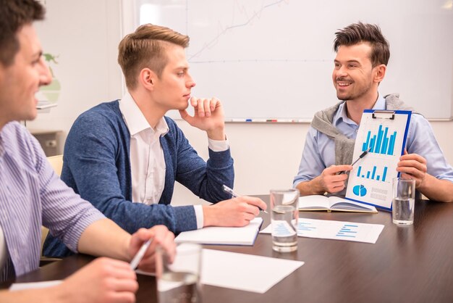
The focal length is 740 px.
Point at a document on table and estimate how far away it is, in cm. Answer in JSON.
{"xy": [242, 270], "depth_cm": 150.8}
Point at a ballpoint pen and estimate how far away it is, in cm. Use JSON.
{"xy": [236, 195], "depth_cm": 199.4}
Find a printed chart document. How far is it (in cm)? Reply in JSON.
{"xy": [336, 230], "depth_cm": 181.6}
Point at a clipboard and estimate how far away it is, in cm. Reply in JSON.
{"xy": [378, 156], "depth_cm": 212.3}
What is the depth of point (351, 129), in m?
2.565
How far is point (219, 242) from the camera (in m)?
1.680
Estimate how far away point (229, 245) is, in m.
1.676
